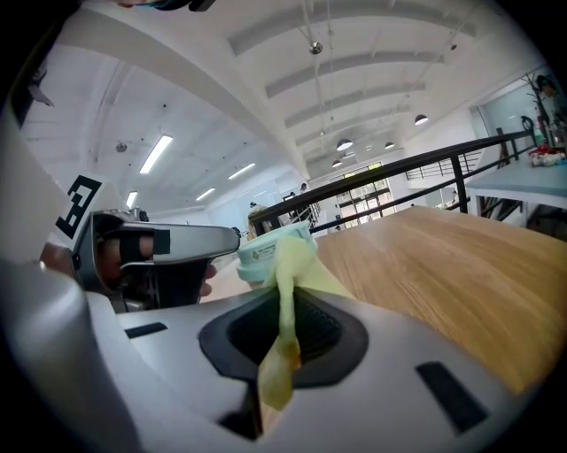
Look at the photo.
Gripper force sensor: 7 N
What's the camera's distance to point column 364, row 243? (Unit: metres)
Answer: approximately 0.44 meters
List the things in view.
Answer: In view are a gripper, a limp yellow item, a pale green round object, a hand, a wooden surface, a dark railing, a light-coloured table and ceiling lights.
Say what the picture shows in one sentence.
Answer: A wide-angle view shows a gripper with a soft, pale yellow item in its jaws next to a wooden surface in a bright white room.
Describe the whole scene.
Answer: A gripper holds a limp, pale yellow item beside a wooden surface, with a pale green round object just behind it. On the left, a hand is around another part of the device. Beyond the surface are a dark railing and a bright white room with a curved, ribbed ceiling and several lights.
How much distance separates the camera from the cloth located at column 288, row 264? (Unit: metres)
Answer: approximately 0.10 meters
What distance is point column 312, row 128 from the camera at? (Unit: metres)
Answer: approximately 4.47 meters
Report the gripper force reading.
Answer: 7 N
